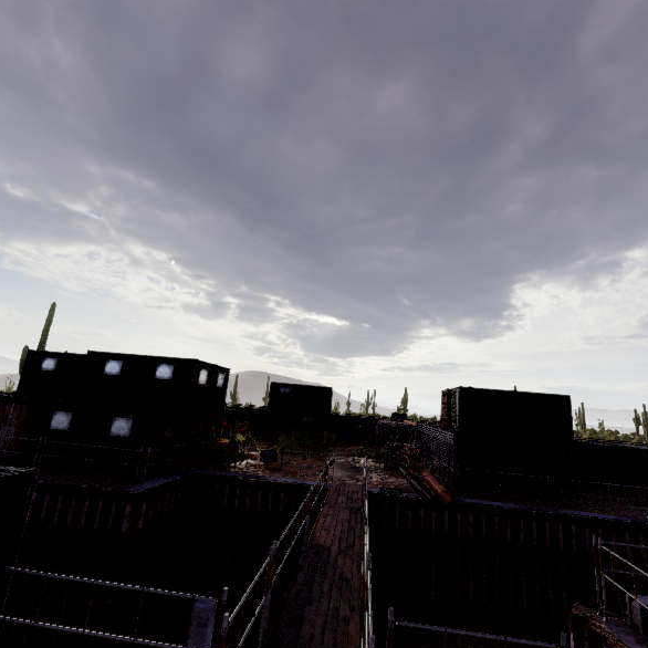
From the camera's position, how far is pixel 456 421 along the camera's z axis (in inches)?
844

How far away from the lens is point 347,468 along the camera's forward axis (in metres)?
20.7

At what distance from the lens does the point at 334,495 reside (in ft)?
46.4

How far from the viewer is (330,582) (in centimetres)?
732

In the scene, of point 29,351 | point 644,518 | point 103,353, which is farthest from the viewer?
point 29,351

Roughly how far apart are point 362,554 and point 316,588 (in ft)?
7.27

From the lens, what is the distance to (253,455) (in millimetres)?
21407

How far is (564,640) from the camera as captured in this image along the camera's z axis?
3.69m

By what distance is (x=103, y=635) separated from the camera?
416cm

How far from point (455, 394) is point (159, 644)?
20.9 meters

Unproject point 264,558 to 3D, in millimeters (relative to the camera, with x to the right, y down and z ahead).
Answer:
(-2452, 9992, 15206)

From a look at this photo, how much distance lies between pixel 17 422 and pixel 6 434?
0.62 metres

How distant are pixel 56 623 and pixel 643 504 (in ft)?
80.7

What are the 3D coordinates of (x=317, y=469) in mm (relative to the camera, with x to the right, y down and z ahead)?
(-281, 8284, 20117)

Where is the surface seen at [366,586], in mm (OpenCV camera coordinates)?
(623, 3767, 5098)

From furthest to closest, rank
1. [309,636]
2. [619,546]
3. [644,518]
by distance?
[644,518] → [619,546] → [309,636]

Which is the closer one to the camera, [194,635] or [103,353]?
[194,635]

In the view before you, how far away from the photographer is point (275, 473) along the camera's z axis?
57.3ft

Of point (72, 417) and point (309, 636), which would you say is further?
point (72, 417)

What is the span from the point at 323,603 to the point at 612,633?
206 inches

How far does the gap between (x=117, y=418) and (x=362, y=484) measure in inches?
446

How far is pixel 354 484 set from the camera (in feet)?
54.2
